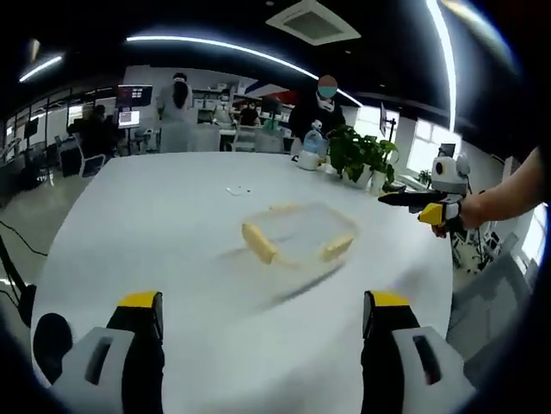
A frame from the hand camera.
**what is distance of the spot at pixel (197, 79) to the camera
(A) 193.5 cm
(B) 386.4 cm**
B

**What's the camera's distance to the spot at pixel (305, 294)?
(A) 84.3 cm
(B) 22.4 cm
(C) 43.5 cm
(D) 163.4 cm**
B

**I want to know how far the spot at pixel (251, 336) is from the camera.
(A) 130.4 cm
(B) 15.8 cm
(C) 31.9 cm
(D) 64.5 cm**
B

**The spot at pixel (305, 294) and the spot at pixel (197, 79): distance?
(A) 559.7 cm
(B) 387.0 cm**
A

